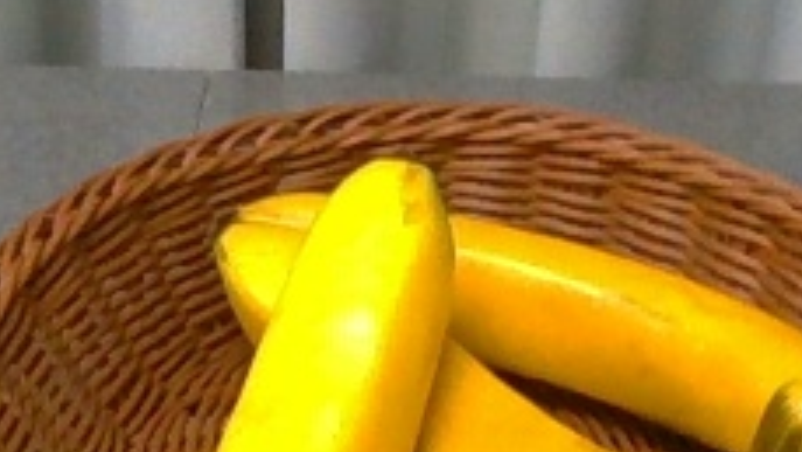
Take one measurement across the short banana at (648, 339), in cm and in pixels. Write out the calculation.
Real size ≈ 3.9 cm
Endpoints: (623, 408), (673, 273)
Size in pixels = √((673 − 623)² + (408 − 273)²) = 144 px
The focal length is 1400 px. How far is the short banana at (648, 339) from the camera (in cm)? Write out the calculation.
Distance = focal length × real size / size in pixels = 1400 × 3.9 / 144 = 37.9 cm
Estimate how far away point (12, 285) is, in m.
0.358
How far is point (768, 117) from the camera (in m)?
0.617
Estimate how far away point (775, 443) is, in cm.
25.3
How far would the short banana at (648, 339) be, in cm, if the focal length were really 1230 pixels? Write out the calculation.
Distance = focal length × real size / size in pixels = 1230 × 3.9 / 144 = 33.3 cm
